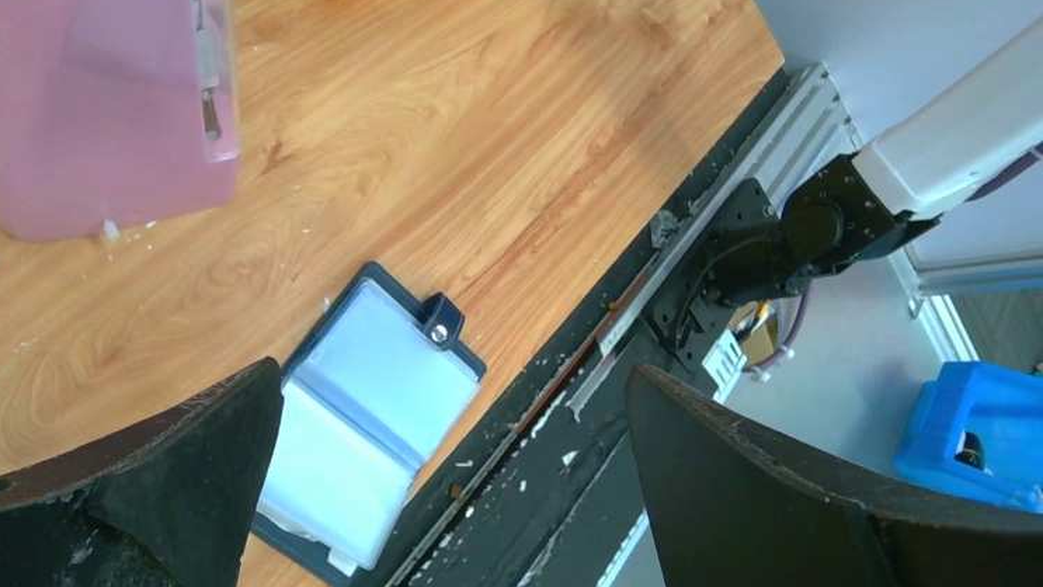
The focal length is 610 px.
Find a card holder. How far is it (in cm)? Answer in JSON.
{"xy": [383, 371], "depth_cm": 34.6}
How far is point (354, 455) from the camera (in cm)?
33.4
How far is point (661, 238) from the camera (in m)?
0.509
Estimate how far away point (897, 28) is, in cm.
59.0
